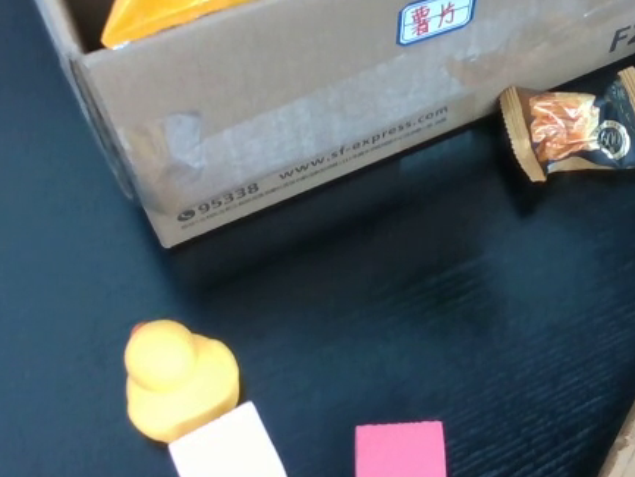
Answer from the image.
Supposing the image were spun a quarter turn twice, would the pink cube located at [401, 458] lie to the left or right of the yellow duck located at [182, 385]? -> left
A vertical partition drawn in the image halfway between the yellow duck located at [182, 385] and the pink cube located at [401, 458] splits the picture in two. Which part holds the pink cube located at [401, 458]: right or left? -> right
